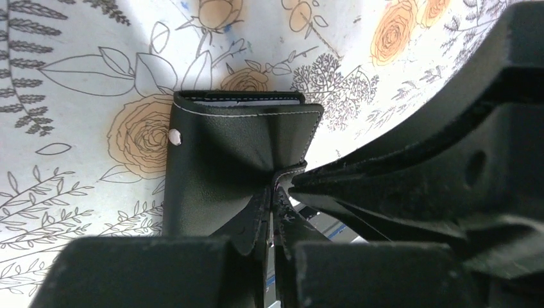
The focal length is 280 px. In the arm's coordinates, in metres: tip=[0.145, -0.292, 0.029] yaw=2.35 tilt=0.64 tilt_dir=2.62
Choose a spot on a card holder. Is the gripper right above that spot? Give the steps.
Card holder: at (225, 161)
Where the gripper would land: (248, 170)
Offset right in the picture ≈ -0.021 m
Offset up in the picture ≈ 0.030 m
Picture right, in the arm's axes = (cos(yaw), sin(yaw)) = (cos(2.35), sin(2.35)) = (-0.703, 0.711)
Picture up, in the arm's axes = (-sin(yaw), cos(yaw)) = (-0.711, -0.703)
Move = offset right × picture right + offset up × picture up = -0.021 × (-0.703, 0.711) + 0.030 × (-0.711, -0.703) = (-0.007, -0.036) m
Goal = tip + move = (0.145, -0.292) + (-0.007, -0.036) = (0.138, -0.328) m
Length of the move = √((-0.007)² + (-0.036)²) = 0.037 m
Lined up (within 0.02 m)? 0.037 ≥ 0.02, so no
